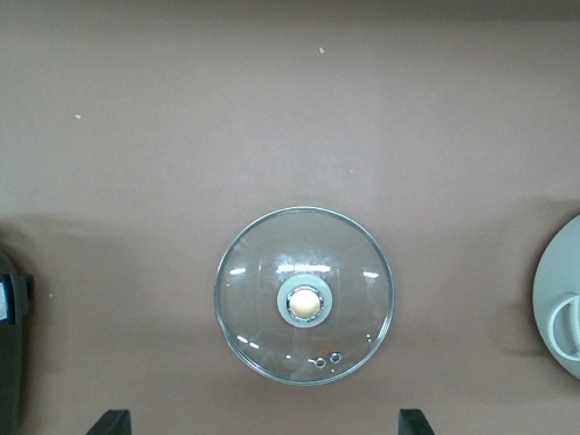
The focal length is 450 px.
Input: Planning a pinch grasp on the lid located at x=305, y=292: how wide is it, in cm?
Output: 23.8 centimetres
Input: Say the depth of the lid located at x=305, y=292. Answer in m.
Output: 0.562 metres
